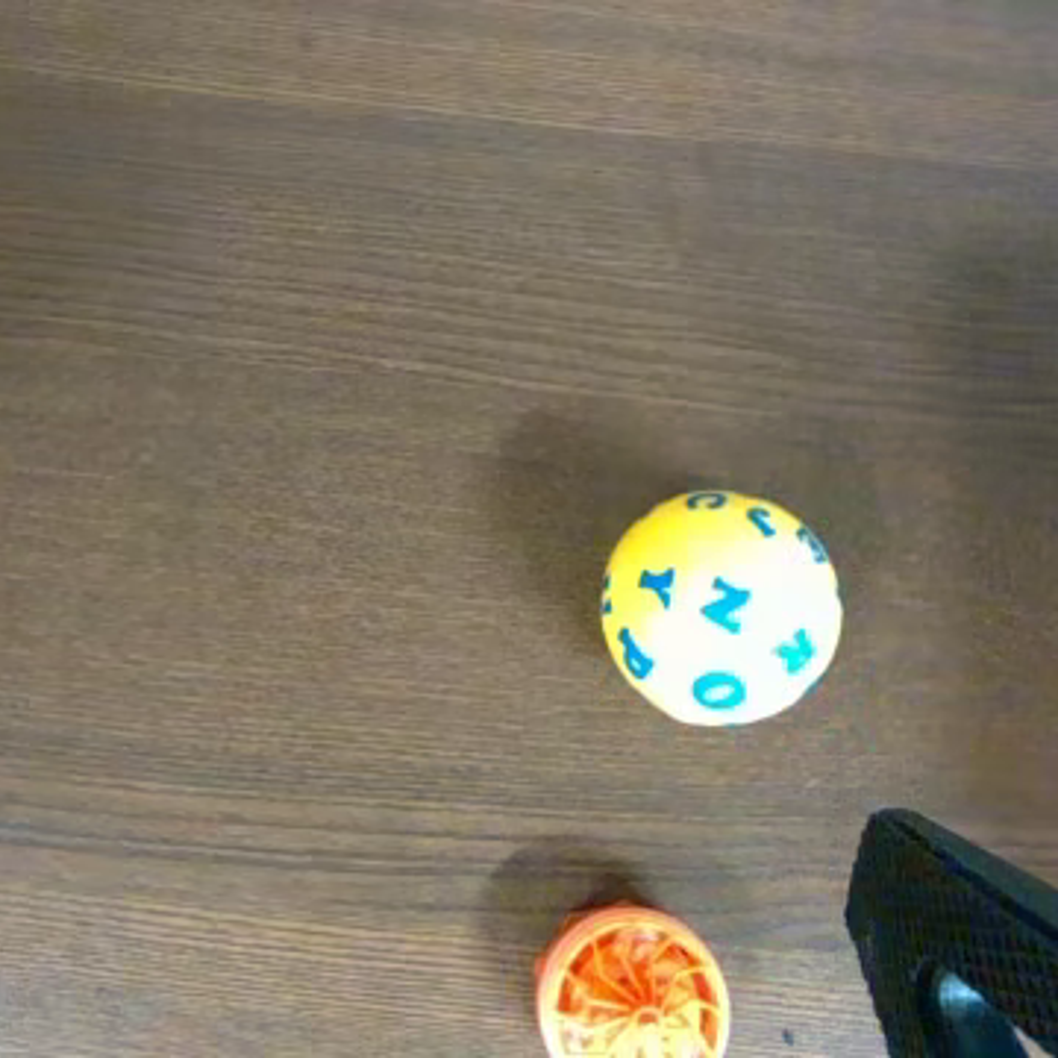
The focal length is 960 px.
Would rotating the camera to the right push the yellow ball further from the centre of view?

No.

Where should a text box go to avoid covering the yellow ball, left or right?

Left.

